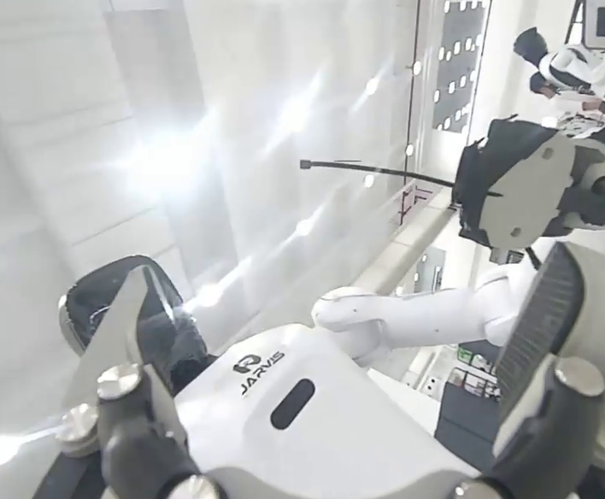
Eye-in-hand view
(1) Which has the larger depth value, the surface at (371, 325) or the surface at (326, 431)?
A) the surface at (326, 431) B) the surface at (371, 325)
Solution: B)
(2) Figure out whether the surface at (293, 26) or the surface at (198, 101) is nearer the camera.
A) the surface at (198, 101) B) the surface at (293, 26)
Solution: A)
(3) Tell me: the surface at (208, 196) or the surface at (107, 205), which is nearer the camera?
A) the surface at (107, 205) B) the surface at (208, 196)
Solution: A)
